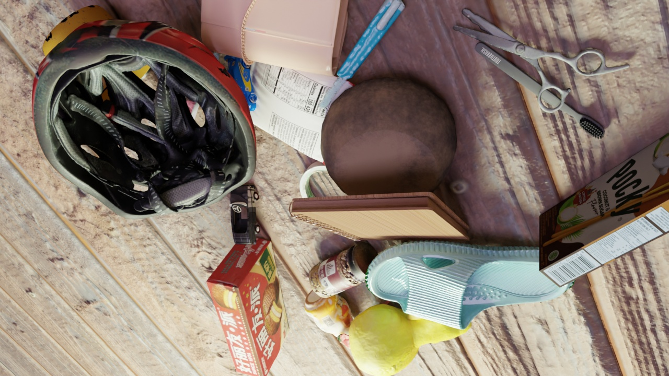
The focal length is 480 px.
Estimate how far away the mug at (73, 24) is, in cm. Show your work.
Edges: (42, 47), (154, 75)
True size across the view: about 15.4 cm
Apparent size = sqrt((154 - 42)^2 + (75 - 47)^2) = 115 px
Distance from the camera = focal length * true size / apparent size = 480 * 15.4 / 115 = 64.3 cm
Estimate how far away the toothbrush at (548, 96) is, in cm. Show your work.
Edges: (475, 45), (603, 135)
True size across the view: about 16.6 cm
Apparent size = sqrt((603 - 475)^2 + (135 - 45)^2) = 156 px
Distance from the camera = focal length * true size / apparent size = 480 * 16.6 / 156 = 51.1 cm
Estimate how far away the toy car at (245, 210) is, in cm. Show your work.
Edges: (244, 184), (246, 244)
True size across the view: about 9.2 cm
Apparent size = sqrt((246 - 244)^2 + (244 - 184)^2) = 60 px
Distance from the camera = focal length * true size / apparent size = 480 * 9.2 / 60 = 73.6 cm
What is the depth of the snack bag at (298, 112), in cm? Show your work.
Edges: (333, 76), (319, 161)
True size across the view: about 10.9 cm
Apparent size = sqrt((333 - 319)^2 + (161 - 76)^2) = 86 px
Distance from the camera = focal length * true size / apparent size = 480 * 10.9 / 86 = 60.8 cm
